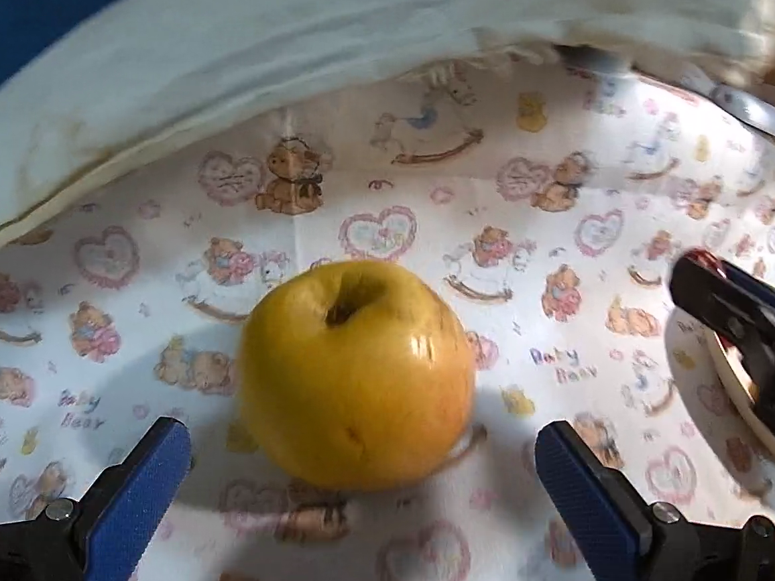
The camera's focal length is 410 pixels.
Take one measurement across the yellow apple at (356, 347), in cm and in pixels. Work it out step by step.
True size ≈ 8.1 cm
Opposite edges: (356, 260), (356, 490)
Size in pixels = 490 - 260 = 230 px
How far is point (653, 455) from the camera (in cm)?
15.7
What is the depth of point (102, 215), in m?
0.157
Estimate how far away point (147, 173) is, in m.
0.151
